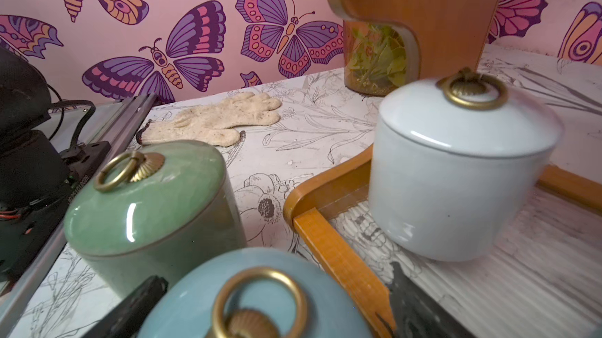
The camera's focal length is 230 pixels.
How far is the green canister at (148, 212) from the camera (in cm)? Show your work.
True span ≈ 6.1 cm
Edge pixels: (132, 151), (168, 281)
Span in the image = √((168 - 132)² + (281 - 151)²) = 135 px
Depth = focal length × true span / span in the image = 230 × 6.1 / 135 = 10.4 cm
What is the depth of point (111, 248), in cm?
9.8
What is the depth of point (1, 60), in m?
0.20
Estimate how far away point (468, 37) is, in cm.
17.7
